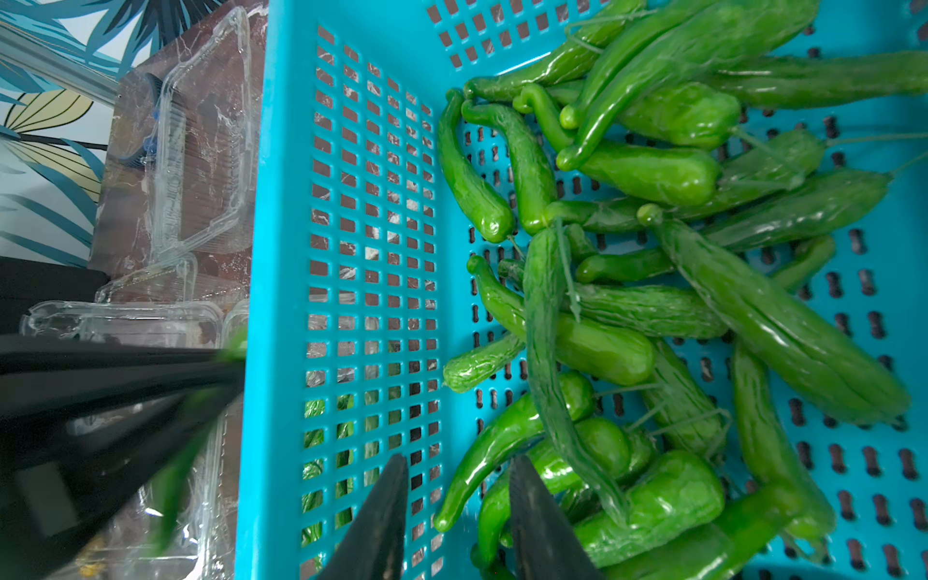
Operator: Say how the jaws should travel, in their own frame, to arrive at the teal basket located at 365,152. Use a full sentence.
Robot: Move the gripper 4.9 cm left, 7.0 cm up and 11.9 cm forward.
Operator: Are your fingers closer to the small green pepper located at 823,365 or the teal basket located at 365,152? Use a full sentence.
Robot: Of the small green pepper located at 823,365 and the teal basket located at 365,152, the manipulator's fingertips sit nearer to the small green pepper.
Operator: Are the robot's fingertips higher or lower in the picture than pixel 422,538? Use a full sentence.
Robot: In the picture, the robot's fingertips appear higher than pixel 422,538.
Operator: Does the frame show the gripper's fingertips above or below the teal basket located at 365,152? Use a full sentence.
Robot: In the frame, the gripper's fingertips are below the teal basket located at 365,152.
